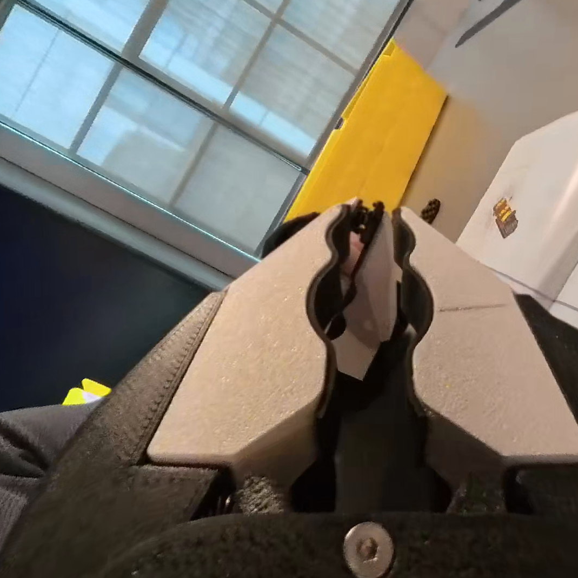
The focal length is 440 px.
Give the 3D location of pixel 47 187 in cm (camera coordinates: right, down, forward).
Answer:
(-144.0, -66.9, 300.1)

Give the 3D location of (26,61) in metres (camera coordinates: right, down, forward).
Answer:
(-1.555, -1.428, 2.909)

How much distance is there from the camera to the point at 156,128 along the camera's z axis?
2.99 m

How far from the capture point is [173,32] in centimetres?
283.1

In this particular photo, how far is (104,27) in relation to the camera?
283.9 cm

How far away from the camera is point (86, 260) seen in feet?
5.98

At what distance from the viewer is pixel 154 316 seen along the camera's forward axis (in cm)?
187.5

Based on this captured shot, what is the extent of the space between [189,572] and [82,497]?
22 millimetres

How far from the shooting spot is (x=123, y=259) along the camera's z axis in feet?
6.01

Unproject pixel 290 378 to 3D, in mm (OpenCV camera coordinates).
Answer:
(1, 15, 79)

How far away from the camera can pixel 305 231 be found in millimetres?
118

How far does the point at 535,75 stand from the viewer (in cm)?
30.1

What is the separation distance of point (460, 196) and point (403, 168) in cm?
18.1

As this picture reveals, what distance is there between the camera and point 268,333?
3.51 inches
